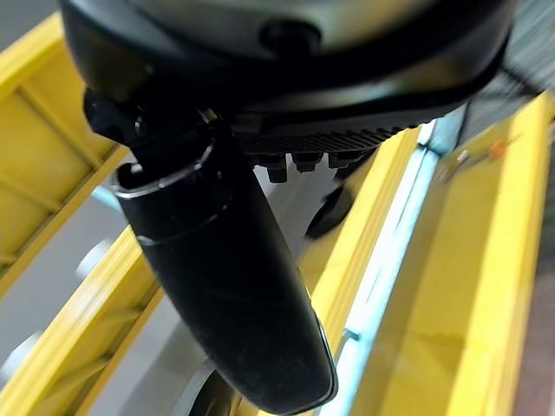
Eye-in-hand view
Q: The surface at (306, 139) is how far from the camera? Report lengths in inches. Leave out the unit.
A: 2.9
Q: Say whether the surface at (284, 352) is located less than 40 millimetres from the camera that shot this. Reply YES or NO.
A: NO.
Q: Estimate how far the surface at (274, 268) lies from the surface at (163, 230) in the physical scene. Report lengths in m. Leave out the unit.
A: 0.028
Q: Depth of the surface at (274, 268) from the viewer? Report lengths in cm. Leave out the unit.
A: 6.8
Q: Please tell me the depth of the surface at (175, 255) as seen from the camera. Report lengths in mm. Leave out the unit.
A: 62
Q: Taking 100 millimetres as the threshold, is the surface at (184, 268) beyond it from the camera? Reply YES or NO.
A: NO.
